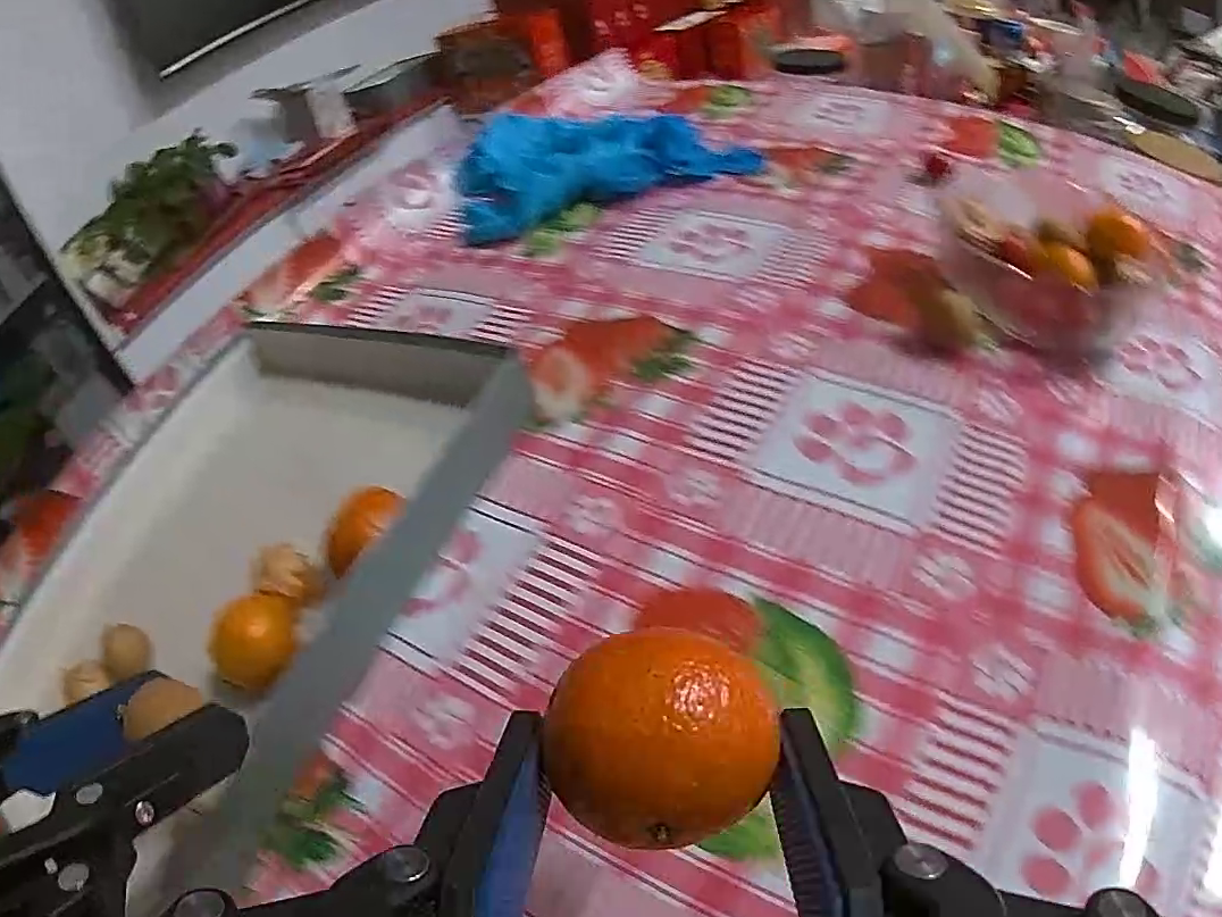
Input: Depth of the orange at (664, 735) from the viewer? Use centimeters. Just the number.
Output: 10.1
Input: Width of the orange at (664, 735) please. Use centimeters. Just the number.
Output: 3.7
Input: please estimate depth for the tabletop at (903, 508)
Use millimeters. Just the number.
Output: 244
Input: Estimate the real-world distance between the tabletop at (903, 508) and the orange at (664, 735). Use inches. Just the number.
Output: 6.9
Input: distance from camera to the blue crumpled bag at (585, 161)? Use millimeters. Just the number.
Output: 401
